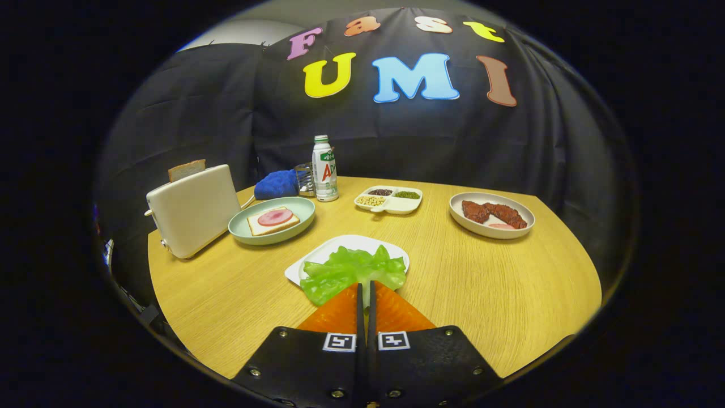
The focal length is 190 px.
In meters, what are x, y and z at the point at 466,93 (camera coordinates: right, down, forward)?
(0.383, -0.532, 0.505)

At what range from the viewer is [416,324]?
82 millimetres

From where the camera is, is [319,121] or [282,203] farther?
[319,121]

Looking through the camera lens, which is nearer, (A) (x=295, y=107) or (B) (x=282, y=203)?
(B) (x=282, y=203)

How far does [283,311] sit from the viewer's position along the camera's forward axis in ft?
0.539

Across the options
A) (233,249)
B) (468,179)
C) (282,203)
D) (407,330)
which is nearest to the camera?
(407,330)

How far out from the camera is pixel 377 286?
0.143 metres

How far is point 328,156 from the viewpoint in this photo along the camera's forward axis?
43.7cm

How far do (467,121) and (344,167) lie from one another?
0.578 metres

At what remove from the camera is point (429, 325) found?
0.260ft

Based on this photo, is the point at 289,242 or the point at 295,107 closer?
the point at 289,242

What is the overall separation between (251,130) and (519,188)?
1436mm

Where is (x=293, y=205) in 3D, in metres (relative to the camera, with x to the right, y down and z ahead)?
(-0.181, -0.015, 0.423)

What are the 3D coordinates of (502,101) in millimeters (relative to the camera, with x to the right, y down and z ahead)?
(521, -489, 444)

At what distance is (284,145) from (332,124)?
33.1 centimetres

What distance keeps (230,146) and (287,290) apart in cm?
107.3

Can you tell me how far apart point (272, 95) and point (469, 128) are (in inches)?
42.93

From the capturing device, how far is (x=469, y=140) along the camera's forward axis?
58.2cm

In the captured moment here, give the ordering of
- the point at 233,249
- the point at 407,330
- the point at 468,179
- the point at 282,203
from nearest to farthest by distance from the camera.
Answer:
the point at 407,330, the point at 233,249, the point at 282,203, the point at 468,179

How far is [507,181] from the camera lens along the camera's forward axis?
561 mm

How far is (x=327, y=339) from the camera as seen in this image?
0.200 feet

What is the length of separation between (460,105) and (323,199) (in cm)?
64.3

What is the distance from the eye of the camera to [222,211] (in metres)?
0.315
